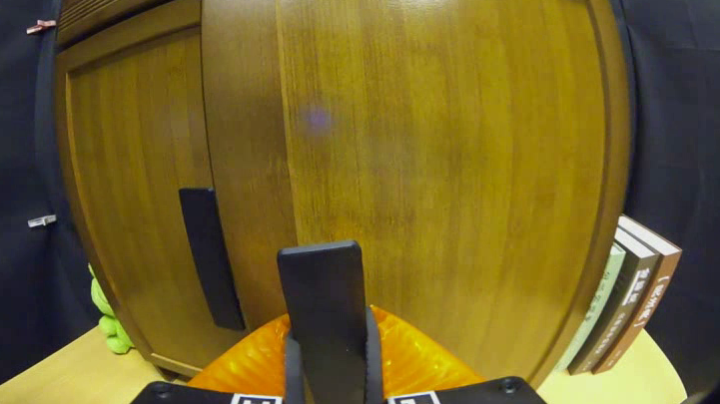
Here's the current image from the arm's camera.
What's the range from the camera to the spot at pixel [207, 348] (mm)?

Roughly 323 mm.

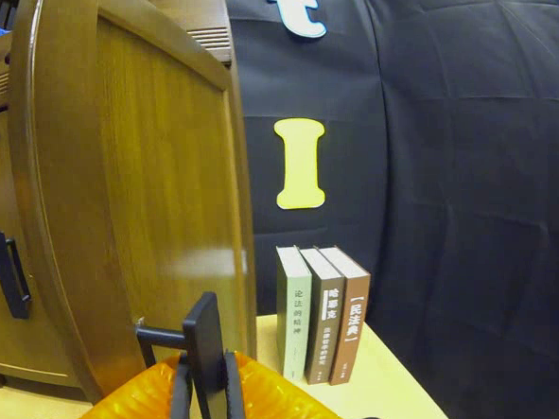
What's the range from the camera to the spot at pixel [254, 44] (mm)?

Roughly 867 mm.

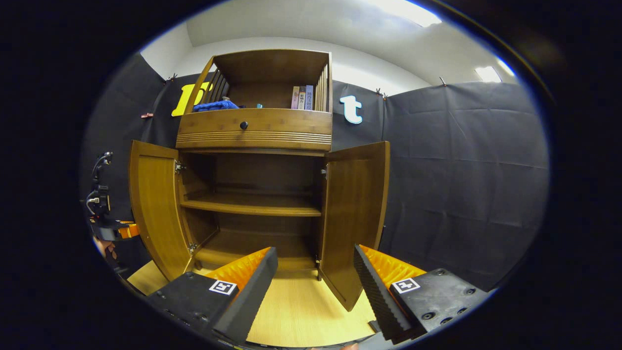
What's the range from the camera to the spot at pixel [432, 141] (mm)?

Roughly 834 mm.

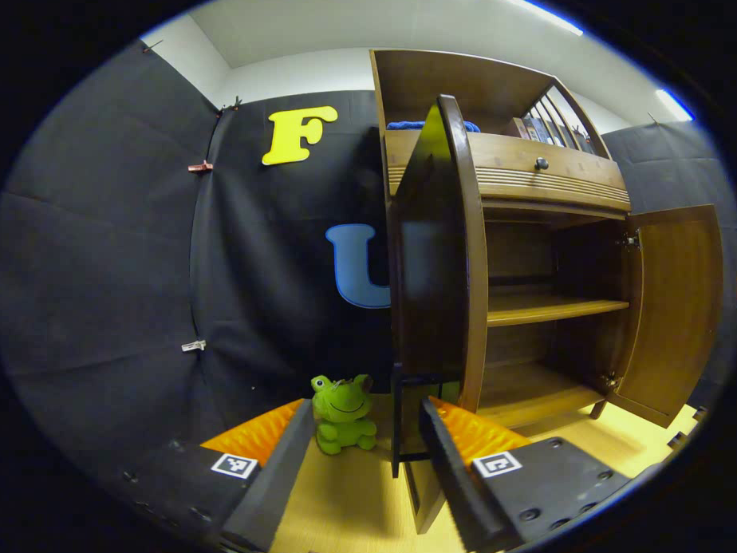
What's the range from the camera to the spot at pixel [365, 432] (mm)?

Roughly 514 mm.

